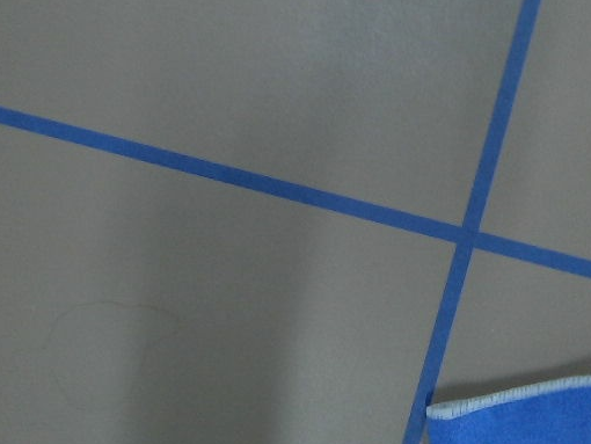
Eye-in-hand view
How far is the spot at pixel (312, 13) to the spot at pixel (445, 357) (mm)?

218 mm

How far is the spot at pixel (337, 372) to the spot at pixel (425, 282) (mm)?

75 mm

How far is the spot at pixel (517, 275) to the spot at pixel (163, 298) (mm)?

209 mm

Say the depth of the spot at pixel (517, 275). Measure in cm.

31 cm

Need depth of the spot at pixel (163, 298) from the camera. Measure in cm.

32 cm

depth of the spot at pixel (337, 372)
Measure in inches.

12 in

